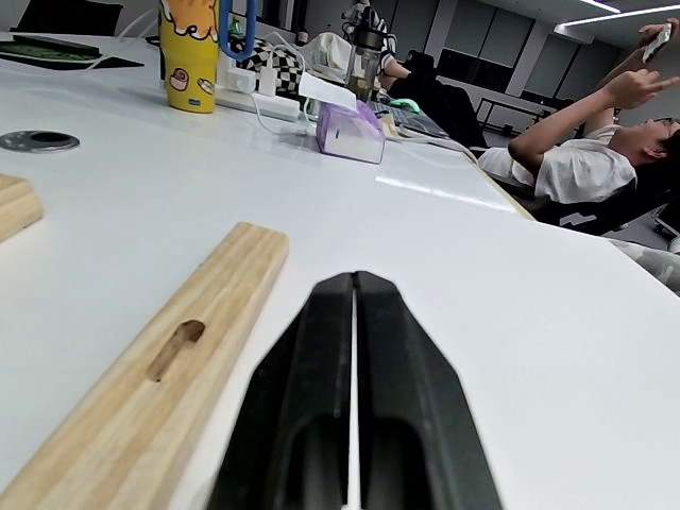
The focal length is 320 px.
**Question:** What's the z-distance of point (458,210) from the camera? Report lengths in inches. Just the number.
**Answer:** 16.1

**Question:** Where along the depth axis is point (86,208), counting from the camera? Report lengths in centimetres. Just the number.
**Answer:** 22.1

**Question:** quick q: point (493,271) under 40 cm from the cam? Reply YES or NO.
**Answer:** YES.

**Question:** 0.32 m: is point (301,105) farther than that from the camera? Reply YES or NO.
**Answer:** YES.

